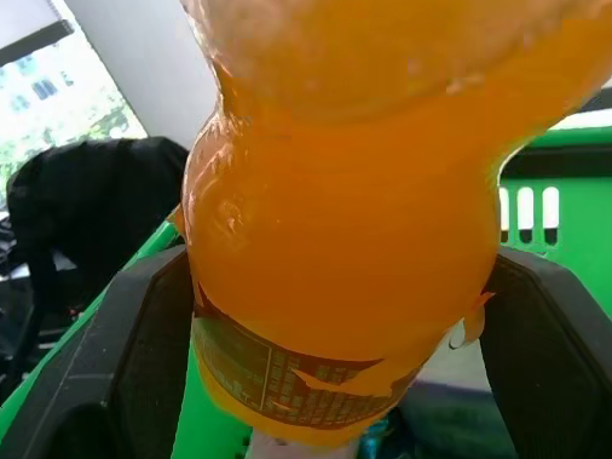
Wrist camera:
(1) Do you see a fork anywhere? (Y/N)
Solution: N
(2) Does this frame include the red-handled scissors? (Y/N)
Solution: N
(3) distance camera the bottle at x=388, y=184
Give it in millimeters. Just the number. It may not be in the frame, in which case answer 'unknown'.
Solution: 67
